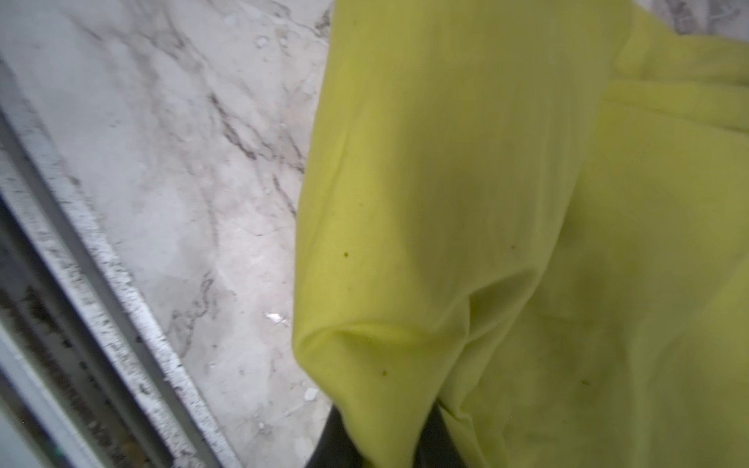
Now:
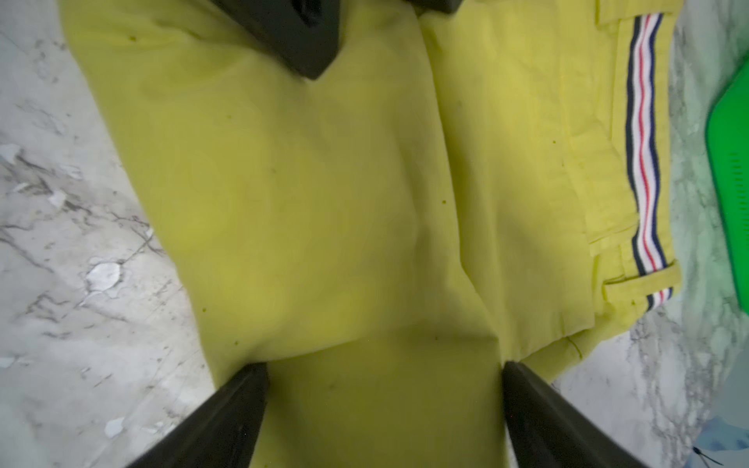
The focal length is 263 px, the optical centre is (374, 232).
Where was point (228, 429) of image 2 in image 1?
on the gripper
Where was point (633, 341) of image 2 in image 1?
out of view
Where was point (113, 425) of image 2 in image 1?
[309, 392]
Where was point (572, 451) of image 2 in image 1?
on the gripper
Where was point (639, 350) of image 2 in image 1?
out of view
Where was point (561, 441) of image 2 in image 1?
on the gripper
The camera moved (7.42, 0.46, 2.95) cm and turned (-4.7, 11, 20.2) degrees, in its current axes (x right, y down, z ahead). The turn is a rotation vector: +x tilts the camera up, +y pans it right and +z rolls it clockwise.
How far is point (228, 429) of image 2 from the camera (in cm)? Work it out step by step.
Same point in image 1: it moves with the camera, so can't triangulate
Depth ≈ 7.4 cm
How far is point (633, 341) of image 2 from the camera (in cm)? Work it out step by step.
Same point in image 1: out of view, so can't triangulate
Depth ≈ 25.9 cm
